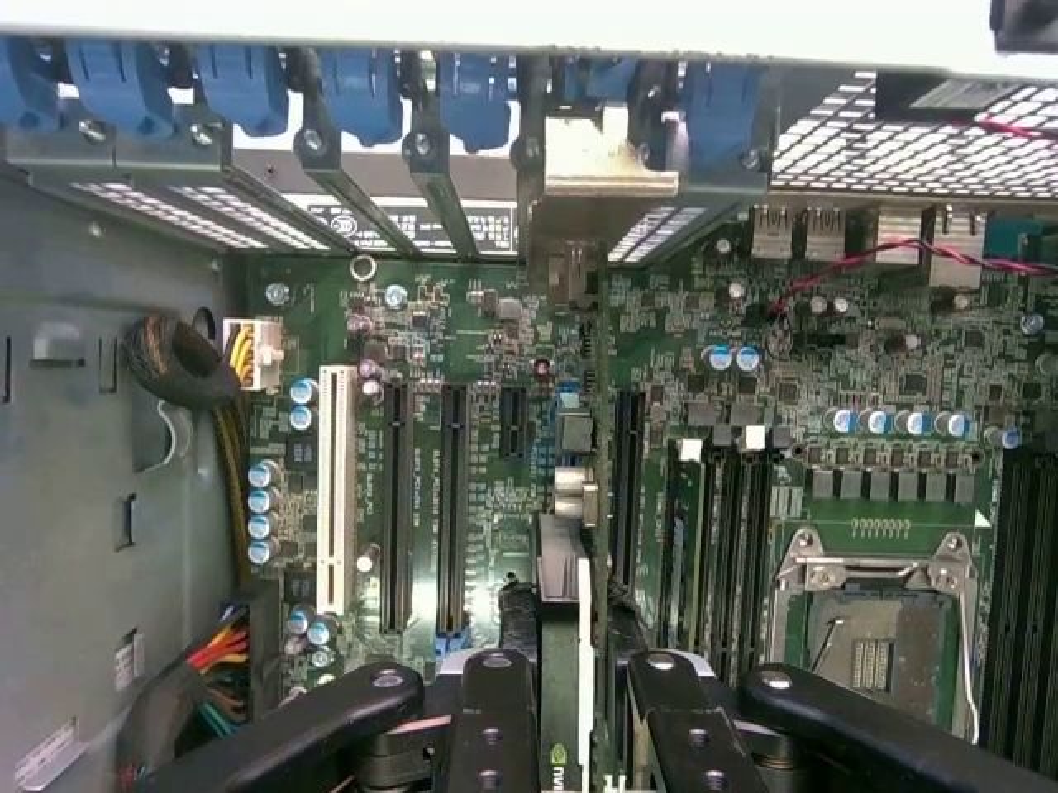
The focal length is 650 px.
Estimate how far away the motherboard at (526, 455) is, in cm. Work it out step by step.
True size ≈ 27.2 cm
Edges: (252, 437), (1000, 487)
Size in the image = sqrt((1000 - 252)^2 + (487 - 437)^2) = 750 px
Distance = focal length * true size / size in the image = 650 * 27.2 / 750 = 23.6 cm
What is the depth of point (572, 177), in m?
0.122
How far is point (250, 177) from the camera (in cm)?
13.1
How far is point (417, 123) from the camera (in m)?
0.118
